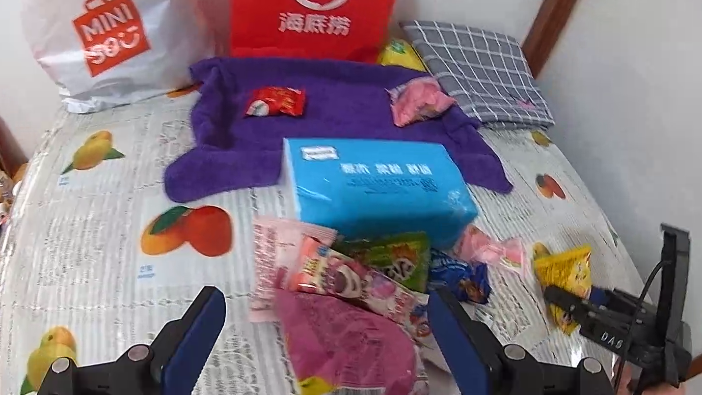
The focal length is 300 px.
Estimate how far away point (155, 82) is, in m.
0.326
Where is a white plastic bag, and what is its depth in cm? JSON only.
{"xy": [105, 1], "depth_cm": 20.5}
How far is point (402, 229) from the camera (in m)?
0.224
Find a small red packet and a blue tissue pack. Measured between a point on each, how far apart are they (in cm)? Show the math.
Small red packet: pixel (278, 100), depth ≈ 33.1 cm
Blue tissue pack: pixel (375, 179), depth ≈ 22.5 cm
Difference in the image plane ≈ 13.8 cm
Depth difference = 33.1 - 22.5 = 10.6 cm
Straight-line distance = √(difference in the image plane² + depth difference²) = √(13.8² + 10.6²) = 17.4 cm
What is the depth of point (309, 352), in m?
0.150
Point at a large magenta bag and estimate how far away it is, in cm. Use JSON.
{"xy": [351, 355], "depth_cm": 13.9}
